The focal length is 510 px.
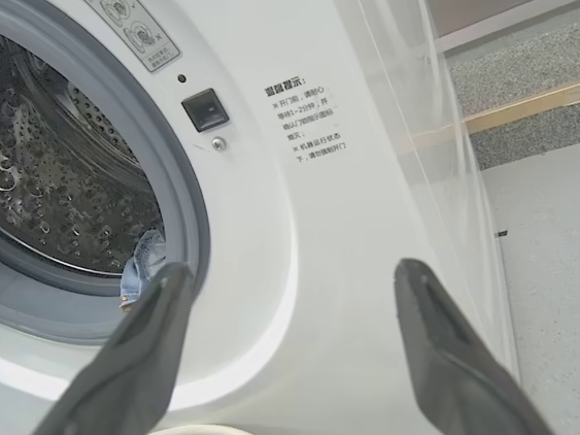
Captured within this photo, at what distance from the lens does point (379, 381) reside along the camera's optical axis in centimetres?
39.4

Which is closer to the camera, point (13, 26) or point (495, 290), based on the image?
point (13, 26)

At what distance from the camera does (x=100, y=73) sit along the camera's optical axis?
29.9 cm

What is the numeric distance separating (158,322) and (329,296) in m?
0.270

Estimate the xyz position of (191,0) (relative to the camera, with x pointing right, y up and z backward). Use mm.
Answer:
(-48, 106, -246)

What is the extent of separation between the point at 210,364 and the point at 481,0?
934 millimetres

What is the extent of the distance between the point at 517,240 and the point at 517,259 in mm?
42

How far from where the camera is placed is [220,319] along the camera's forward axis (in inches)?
16.60

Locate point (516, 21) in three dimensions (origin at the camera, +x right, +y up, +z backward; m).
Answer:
(0.464, 0.401, -1.017)

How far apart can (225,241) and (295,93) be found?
0.141m

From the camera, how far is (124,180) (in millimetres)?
761

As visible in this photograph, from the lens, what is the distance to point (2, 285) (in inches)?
19.48

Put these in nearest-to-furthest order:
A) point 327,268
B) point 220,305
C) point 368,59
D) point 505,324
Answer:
point 368,59 < point 327,268 < point 220,305 < point 505,324

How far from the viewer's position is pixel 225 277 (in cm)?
39.1

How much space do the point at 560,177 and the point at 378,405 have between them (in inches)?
23.78

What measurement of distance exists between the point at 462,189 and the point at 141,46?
334 millimetres

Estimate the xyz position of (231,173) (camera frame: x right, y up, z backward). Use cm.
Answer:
(-3.8, 2.8, -32.7)

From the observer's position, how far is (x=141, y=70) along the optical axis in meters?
0.296

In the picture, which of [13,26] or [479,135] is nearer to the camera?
[13,26]

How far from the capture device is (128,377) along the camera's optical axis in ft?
0.255

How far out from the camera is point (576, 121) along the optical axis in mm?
865

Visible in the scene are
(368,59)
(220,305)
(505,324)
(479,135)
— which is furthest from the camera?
(479,135)

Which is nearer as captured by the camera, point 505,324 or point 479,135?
point 505,324
